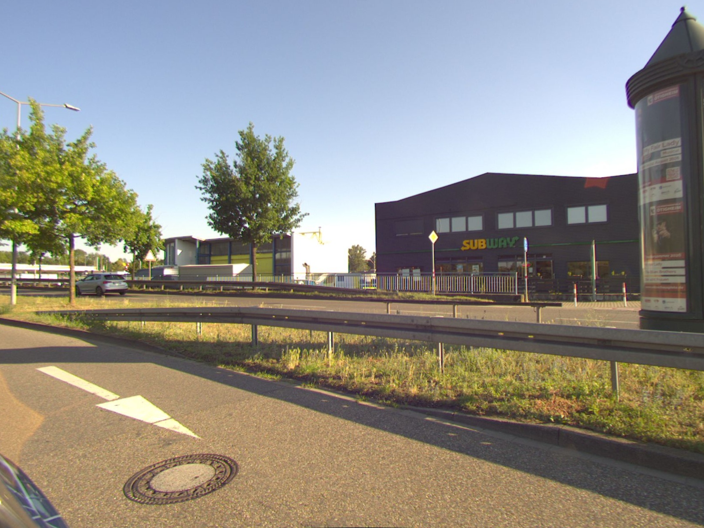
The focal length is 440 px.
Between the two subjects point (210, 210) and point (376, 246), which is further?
point (376, 246)

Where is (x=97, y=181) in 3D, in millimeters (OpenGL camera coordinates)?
(-10242, 3208, -17988)

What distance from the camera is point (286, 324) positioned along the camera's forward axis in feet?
23.0

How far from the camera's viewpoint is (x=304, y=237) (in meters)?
49.8

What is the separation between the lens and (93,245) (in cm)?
1980

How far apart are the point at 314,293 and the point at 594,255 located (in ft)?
50.8

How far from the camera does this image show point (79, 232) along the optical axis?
17.1m

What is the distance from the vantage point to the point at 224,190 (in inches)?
1021

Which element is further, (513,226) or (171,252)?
(171,252)

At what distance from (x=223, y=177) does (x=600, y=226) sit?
74.9 feet

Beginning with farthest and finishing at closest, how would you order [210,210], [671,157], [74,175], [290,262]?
[290,262] > [210,210] > [74,175] > [671,157]

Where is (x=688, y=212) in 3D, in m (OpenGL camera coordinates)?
(5.04, 0.75, -6.43)

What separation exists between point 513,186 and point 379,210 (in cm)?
1022

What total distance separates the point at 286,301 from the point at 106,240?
353 inches

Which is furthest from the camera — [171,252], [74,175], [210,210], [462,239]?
[171,252]

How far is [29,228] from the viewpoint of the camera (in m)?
17.1

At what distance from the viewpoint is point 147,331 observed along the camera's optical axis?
9.94 m

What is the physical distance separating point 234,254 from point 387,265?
68.4 feet

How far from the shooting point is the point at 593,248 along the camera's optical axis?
26791mm

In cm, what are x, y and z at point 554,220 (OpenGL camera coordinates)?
(1305, 271, -2799)

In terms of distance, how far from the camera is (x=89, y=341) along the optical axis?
10.2m

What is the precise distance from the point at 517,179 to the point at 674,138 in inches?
939

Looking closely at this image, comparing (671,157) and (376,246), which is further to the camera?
(376,246)
